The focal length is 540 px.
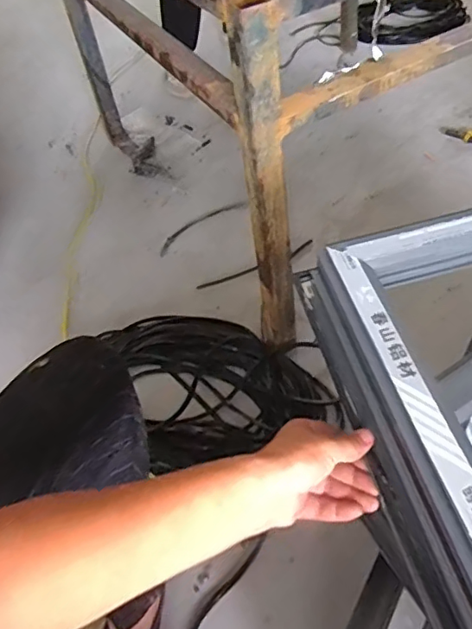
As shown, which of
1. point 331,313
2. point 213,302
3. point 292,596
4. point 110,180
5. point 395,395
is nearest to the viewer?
point 395,395

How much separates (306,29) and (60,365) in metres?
1.78

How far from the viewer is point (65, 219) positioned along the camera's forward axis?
1505mm

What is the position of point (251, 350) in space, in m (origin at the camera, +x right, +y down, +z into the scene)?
(0.033, 0.063, 1.137)

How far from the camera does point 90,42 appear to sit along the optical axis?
139.2 centimetres

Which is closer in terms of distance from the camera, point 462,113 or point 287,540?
point 287,540

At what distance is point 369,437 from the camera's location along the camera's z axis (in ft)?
1.73

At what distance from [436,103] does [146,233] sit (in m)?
1.00

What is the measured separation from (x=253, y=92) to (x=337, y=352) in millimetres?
350

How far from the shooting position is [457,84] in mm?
1583

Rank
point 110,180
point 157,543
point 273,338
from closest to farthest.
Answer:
point 157,543, point 273,338, point 110,180

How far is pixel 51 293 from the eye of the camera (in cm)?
128.2

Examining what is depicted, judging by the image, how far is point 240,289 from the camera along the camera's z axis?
1.26 m

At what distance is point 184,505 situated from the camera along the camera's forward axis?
0.44 meters

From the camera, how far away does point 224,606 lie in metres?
0.92

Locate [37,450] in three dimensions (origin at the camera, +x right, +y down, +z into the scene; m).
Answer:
(-0.175, 0.115, 0.536)

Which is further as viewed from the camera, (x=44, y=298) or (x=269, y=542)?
(x=44, y=298)

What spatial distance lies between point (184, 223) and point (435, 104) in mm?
895

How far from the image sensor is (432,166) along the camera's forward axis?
1429mm

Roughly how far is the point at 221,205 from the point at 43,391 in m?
0.95

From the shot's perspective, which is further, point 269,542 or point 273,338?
point 273,338

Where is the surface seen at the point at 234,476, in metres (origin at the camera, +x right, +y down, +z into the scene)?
(0.001, 0.118, 0.450)

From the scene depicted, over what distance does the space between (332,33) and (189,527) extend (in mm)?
1933
